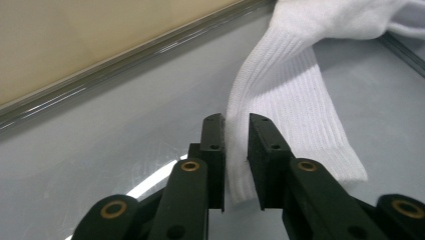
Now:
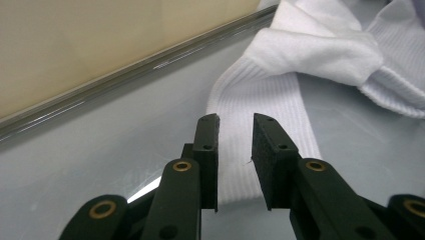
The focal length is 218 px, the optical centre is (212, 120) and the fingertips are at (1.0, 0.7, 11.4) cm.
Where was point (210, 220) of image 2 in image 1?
[218, 219]
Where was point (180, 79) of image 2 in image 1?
[190, 62]
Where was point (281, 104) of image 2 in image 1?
[302, 86]
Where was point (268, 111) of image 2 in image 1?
[287, 95]
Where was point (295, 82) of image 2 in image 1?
[313, 58]
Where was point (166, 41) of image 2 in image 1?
[174, 21]
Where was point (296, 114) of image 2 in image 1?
[318, 97]
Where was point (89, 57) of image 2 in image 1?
[91, 38]
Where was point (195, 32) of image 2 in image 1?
[205, 11]
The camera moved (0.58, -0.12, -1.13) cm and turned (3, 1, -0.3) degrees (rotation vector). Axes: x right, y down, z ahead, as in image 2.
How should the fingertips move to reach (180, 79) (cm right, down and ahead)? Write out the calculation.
In image 1: (190, 62)
Lens distortion: small
Without the rotation = (190, 62) rotated by (-3, -1, 0.3) degrees = (187, 74)
Parallax in x = 187 - 180 = 7 px, too small to triangulate
Depth ≈ 16.4 cm
Right of the camera = (x - centre x) × depth / focal length = (180 - 212) × 16.4 / 218 = -2.4 cm
Down from the camera = (y - centre y) × depth / focal length = (79 - 120) × 16.4 / 218 = -3.1 cm
From the fingertips = (right, down, depth) - fingertips = (-2.4, -3.1, 16.4) - (1.0, 0.7, 11.4) = (-3.4, -3.8, 5.0) cm
If I closed now, would that point be between the fingertips? no
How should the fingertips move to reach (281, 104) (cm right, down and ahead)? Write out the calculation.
In image 1: (302, 86)
Lens distortion: small
Without the rotation = (302, 86) rotated by (-3, -1, 0.3) degrees = (297, 98)
Parallax in x = 297 - 281 = 16 px
Pixels from centre = 297 - 212 = 85 px
Depth = (focal length × move right - pixels from centre × move ahead) / parallax = (218 × 0.58 - 85 × (-1.13)) / 16 = (126.44 - (-96.05)) / 16 = 222.49 / 16 = 13.9 cm
Right of the camera = (x - centre x) × depth / focal length = (281 - 212) × 13.9 / 218 = 4.4 cm
Down from the camera = (y - centre y) × depth / focal length = (104 - 120) × 13.9 / 218 = -1.0 cm
From the fingertips = (right, down, depth) - fingertips = (4.4, -1.0, 13.9) - (1.0, 0.7, 11.4) = (3.4, -1.7, 2.5) cm
If I closed now, would that point be between the fingertips? no
